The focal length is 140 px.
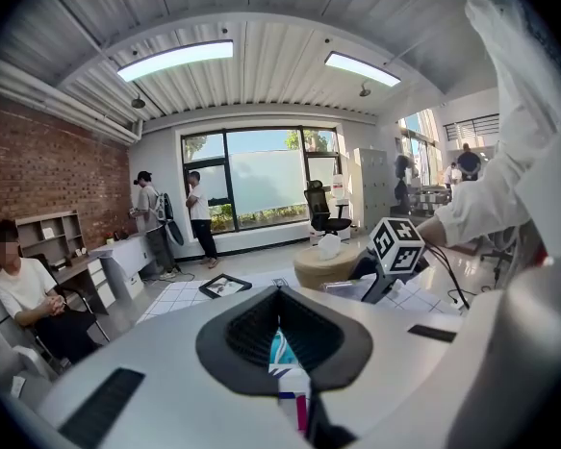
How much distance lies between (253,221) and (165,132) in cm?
256.1

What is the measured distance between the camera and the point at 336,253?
434 mm

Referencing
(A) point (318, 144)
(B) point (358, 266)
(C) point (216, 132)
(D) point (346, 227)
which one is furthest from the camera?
(A) point (318, 144)

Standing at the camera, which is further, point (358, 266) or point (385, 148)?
point (385, 148)

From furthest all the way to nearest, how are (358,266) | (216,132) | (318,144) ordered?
(318,144)
(216,132)
(358,266)

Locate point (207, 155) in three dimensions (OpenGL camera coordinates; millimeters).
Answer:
(-1472, 1397, -2575)

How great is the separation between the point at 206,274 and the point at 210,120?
2756mm

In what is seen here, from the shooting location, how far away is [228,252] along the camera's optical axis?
2.754 meters

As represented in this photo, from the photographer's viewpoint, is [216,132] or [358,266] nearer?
[358,266]

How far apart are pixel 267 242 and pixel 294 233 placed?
0.614 meters

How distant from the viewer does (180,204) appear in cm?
237.4

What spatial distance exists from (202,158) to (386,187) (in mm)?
4007

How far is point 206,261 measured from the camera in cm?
249.6

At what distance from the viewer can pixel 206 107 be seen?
202.5cm

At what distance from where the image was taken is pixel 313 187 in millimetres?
2486

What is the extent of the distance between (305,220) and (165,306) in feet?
10.027

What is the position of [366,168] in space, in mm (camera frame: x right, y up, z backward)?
(1764, 1124, -2659)

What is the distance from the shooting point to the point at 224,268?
2219 mm

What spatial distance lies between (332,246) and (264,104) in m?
3.010

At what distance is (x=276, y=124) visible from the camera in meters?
2.688

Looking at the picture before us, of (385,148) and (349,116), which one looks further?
(385,148)

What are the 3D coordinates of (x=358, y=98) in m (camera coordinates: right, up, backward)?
(1.629, 2.543, -2.208)

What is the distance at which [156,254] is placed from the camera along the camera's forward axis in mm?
1773
